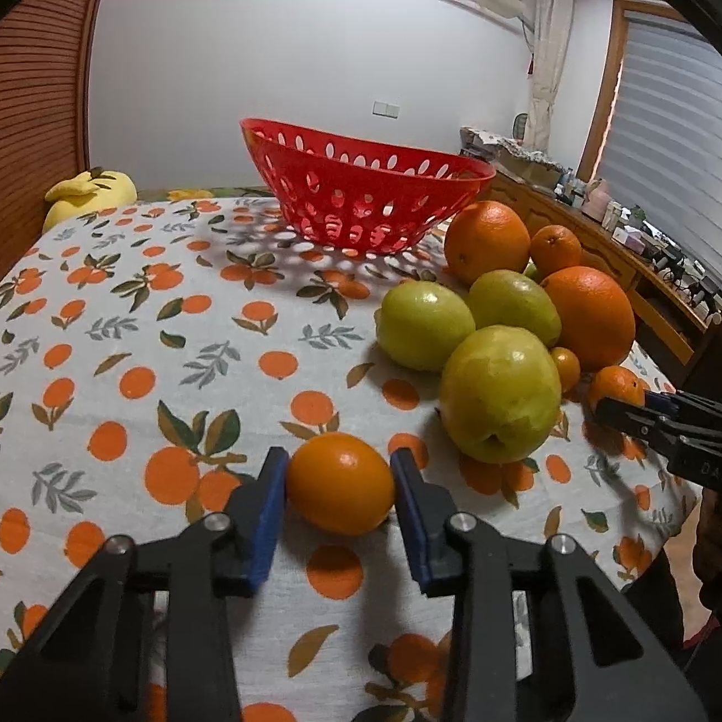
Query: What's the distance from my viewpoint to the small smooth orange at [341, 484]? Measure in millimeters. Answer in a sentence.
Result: I'd estimate 101 mm.
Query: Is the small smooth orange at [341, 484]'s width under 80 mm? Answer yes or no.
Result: yes
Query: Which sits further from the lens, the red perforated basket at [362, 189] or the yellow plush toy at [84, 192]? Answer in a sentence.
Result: The yellow plush toy is further away.
